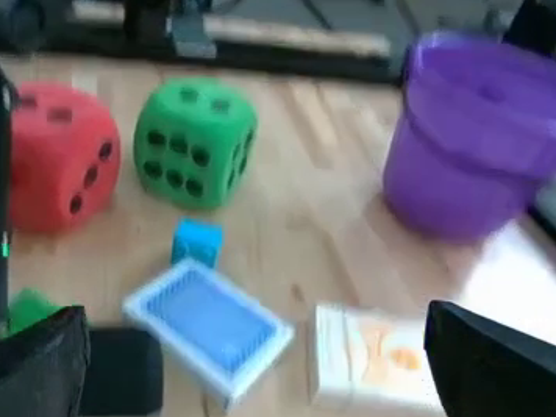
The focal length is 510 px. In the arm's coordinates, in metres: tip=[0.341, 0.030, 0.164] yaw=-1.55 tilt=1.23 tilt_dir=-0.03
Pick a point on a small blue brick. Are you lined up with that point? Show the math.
Small blue brick: at (197, 245)
Going straight down, the gripper lands: below the picture
Offset right in the picture ≈ -0.008 m
Offset up in the picture ≈ 0.192 m
Picture right, in the arm's axes = (cos(yaw), sin(yaw)) = (cos(-1.55), sin(-1.55)) = (0.021, -1.000)
Picture up, in the arm's axes = (-sin(yaw), cos(yaw)) = (1.000, 0.021)
Move = offset right × picture right + offset up × picture up = -0.008 × (0.021, -1.000) + 0.192 × (1.000, 0.021) = (0.192, 0.012) m
New position = tip + move = (0.341, 0.030) + (0.192, 0.012) = (0.533, 0.042) m
Distance to move = √(0.192² + 0.012²) = 0.192 m
Lined up (within 0.02 m)? 0.192 ≥ 0.02, so no
